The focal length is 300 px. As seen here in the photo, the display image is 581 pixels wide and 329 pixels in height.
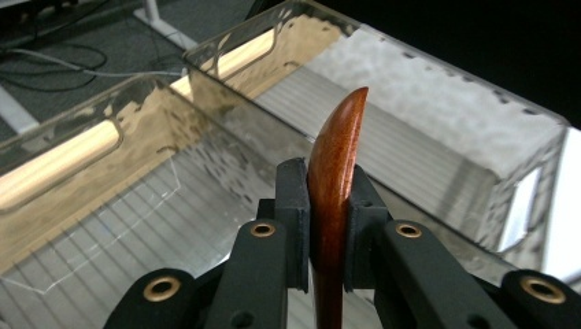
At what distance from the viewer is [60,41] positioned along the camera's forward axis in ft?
4.506

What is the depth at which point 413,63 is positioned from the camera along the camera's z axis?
10.63 inches

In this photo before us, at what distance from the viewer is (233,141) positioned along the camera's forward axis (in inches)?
7.28

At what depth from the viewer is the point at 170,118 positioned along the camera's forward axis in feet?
0.750

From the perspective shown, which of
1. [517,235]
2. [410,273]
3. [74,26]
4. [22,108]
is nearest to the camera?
[410,273]

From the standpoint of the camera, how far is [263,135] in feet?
0.691

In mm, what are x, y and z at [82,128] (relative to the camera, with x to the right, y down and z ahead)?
(-132, -23, 188)

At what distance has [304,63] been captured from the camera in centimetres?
35.0

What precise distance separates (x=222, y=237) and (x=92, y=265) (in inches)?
3.39

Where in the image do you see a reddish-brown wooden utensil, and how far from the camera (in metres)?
(336, 158), 0.086 metres

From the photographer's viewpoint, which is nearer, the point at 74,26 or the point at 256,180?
the point at 256,180

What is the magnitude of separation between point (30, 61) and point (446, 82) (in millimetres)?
1658

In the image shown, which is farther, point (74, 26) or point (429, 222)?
point (74, 26)

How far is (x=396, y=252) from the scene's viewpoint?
6.4cm

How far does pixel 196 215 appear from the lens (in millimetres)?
226

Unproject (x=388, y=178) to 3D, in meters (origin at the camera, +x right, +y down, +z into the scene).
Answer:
(0.088, 0.013, 0.268)

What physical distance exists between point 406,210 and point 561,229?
0.633ft

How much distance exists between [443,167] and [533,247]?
0.414 ft
